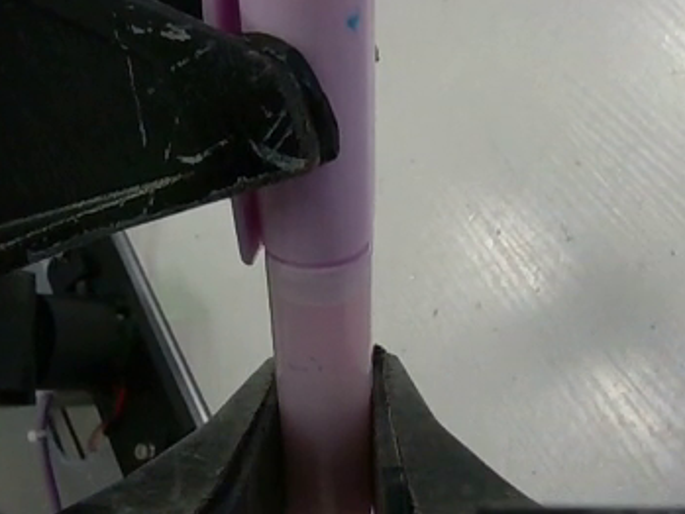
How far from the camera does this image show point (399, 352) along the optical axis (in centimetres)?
39.4

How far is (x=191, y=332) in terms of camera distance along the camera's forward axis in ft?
1.65

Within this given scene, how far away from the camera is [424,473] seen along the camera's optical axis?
86 mm

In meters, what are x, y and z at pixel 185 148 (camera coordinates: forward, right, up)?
(0.087, -0.017, 0.012)

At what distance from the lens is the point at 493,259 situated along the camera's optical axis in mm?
366

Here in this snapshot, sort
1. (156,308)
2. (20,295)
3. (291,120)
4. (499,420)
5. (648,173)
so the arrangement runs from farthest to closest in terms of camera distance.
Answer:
(156,308)
(20,295)
(499,420)
(648,173)
(291,120)

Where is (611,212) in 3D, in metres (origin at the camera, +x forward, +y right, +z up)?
(0.331, 0.116, 0.019)

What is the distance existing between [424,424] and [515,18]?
31.1 cm

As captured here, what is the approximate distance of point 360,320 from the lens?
11.3 centimetres

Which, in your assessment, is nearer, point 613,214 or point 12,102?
point 12,102

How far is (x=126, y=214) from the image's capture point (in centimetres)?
9.0

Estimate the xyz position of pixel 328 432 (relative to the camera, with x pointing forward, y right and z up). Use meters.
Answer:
(0.120, -0.002, -0.027)

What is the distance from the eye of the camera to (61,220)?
0.299ft

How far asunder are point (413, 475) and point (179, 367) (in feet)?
1.43

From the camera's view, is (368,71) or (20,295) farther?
(20,295)

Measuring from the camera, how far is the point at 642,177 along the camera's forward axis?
32.4 cm

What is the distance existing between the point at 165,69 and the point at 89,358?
1.454ft

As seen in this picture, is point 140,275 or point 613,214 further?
point 140,275

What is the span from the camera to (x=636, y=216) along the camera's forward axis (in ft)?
1.06

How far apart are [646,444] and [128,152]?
0.926ft

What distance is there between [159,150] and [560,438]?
288mm

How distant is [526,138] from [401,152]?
0.07 m

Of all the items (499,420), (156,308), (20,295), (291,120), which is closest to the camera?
(291,120)
